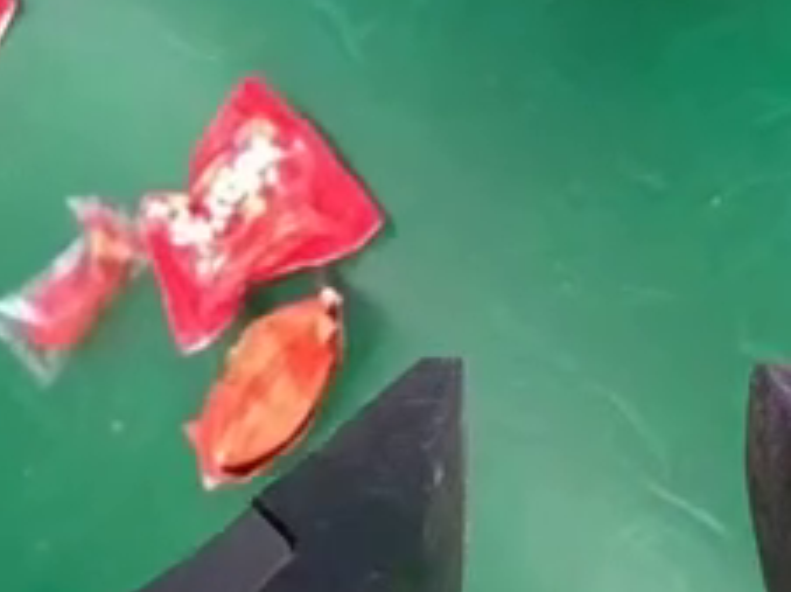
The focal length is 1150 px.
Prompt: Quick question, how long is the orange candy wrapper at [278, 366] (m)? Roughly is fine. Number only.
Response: 0.08

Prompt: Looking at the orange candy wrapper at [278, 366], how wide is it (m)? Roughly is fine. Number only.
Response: 0.03

